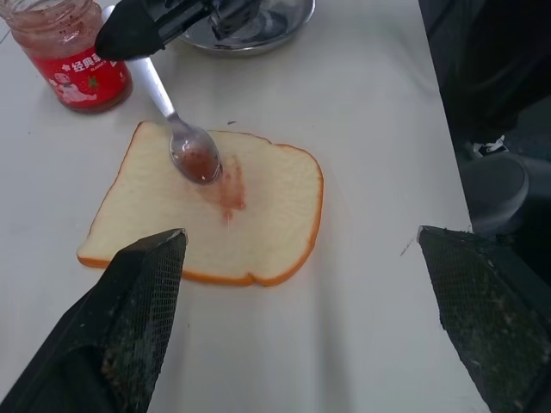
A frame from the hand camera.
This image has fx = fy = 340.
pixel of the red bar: Not in view
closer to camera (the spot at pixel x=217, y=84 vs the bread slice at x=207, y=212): bread slice at x=207, y=212
